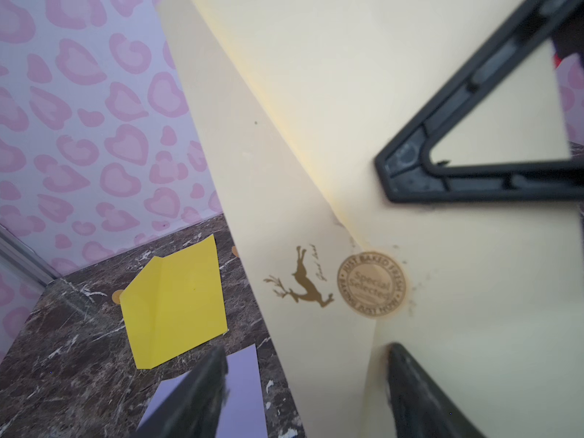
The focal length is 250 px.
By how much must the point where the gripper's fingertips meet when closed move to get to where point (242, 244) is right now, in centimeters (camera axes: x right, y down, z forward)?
(-2.4, -4.1, 0.1)

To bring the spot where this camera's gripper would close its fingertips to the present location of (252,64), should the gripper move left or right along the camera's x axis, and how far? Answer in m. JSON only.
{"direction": "left", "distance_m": 0.019}

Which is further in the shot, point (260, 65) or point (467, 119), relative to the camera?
point (260, 65)

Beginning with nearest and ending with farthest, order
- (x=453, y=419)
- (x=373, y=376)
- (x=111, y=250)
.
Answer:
(x=453, y=419) → (x=373, y=376) → (x=111, y=250)

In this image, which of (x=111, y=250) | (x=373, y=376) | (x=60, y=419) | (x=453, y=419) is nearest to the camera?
(x=453, y=419)

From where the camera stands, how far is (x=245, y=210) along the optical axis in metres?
0.10

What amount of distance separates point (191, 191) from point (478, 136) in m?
0.57

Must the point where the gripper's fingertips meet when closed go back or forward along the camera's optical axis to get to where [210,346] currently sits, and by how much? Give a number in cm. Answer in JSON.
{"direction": "forward", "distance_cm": 25.8}

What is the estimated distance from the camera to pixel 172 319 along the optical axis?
399 mm

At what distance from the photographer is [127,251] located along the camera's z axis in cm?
56.1

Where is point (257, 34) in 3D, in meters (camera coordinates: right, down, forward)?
(-0.012, -0.061, 0.087)

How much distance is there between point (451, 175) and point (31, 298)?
0.75 meters

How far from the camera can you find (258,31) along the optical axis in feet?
0.28

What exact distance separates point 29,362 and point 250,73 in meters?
0.58

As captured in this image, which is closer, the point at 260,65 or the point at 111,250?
the point at 260,65

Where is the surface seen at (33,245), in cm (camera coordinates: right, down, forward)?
(-53.6, 5.2, 53.9)

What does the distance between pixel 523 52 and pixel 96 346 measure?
54.6 centimetres

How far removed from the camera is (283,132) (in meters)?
0.09

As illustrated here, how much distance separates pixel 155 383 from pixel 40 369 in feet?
0.70

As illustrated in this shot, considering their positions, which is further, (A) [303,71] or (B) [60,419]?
(B) [60,419]

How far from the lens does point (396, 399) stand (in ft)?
0.28

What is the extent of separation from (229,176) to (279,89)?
1.36 inches

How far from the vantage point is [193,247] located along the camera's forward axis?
509mm

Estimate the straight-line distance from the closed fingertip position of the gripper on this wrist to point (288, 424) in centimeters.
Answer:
23.2

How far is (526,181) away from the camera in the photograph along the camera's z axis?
0.06 m

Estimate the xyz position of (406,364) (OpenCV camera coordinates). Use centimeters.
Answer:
(3.8, 4.4, 7.8)

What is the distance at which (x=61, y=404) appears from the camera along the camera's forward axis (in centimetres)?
34.7
